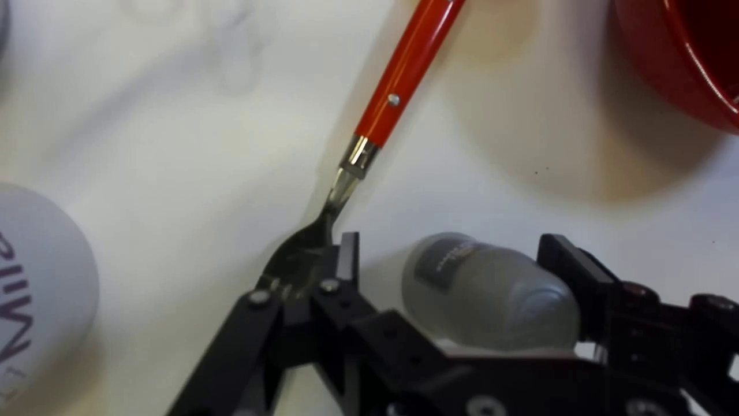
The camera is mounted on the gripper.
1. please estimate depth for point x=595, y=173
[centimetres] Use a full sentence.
Point x=595, y=173 lies at roughly 21.2 cm from the camera.
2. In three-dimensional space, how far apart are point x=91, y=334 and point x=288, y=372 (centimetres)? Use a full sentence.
The distance from point x=91, y=334 to point x=288, y=372 is 8.2 cm.
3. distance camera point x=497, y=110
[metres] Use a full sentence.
The camera is separated from point x=497, y=110 by 0.203 m.
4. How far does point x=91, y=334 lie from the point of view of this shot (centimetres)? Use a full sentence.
The camera is separated from point x=91, y=334 by 17.5 cm.
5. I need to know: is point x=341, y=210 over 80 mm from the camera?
yes
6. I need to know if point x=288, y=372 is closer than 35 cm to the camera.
yes
